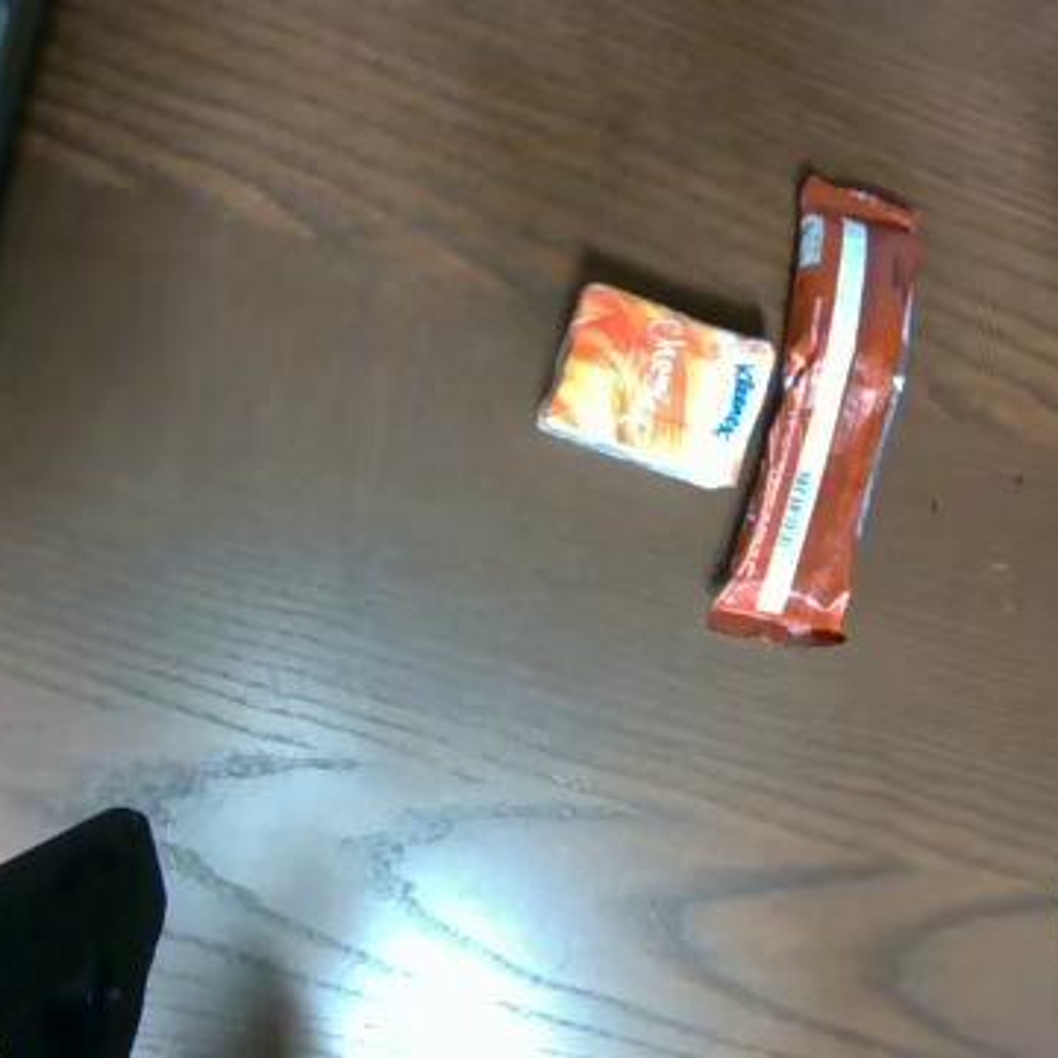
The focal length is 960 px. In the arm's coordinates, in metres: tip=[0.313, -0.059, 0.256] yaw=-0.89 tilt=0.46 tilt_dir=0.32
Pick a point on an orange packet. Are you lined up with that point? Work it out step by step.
Orange packet: at (780, 603)
Going straight down, the gripper lands at: (481, 599)
Offset right in the image: about 0.107 m
Offset up in the image: about 0.001 m
Image right, in the arm's axes = (cos(yaw), sin(yaw)) = (cos(-0.89), sin(-0.89)) = (0.629, -0.777)
Image up, in the arm's axes = (-sin(yaw), cos(yaw)) = (0.777, 0.629)
Move = offset right * image right + offset up * image up = 0.107 * (0.629, -0.777) + 0.001 * (0.777, 0.629) = (0.068, -0.083) m
Target = tip + move = (0.313, -0.059) + (0.068, -0.083) = (0.381, -0.142) m
Length of the move = sqrt(0.068^2 + (-0.083)^2) = 0.107 m
Lined up (within 0.02 m)? 0.107 >= 0.02, so no
